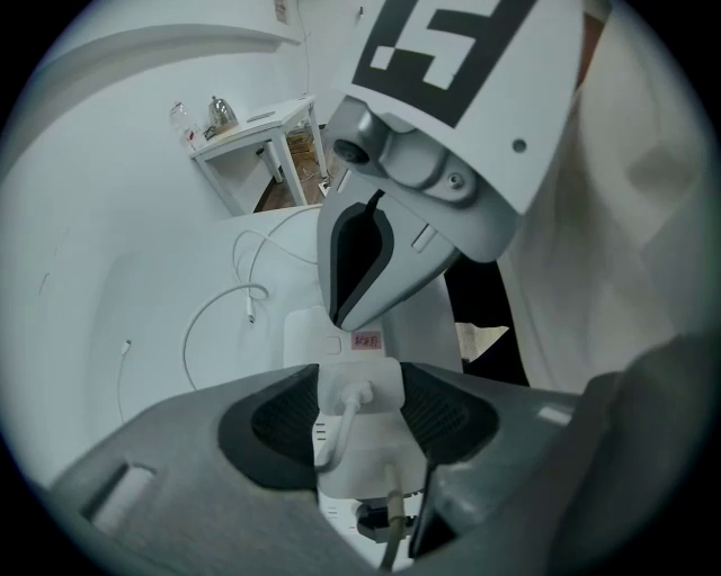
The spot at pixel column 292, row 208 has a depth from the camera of 26 centimetres.
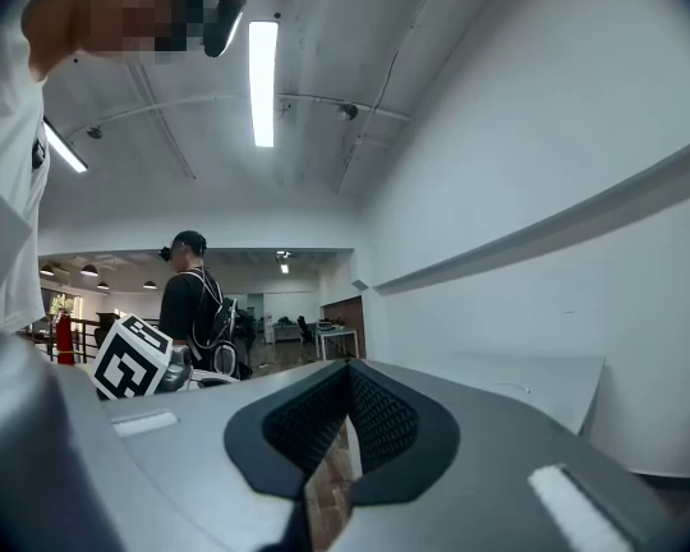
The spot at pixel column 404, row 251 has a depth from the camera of 204 centimetres.
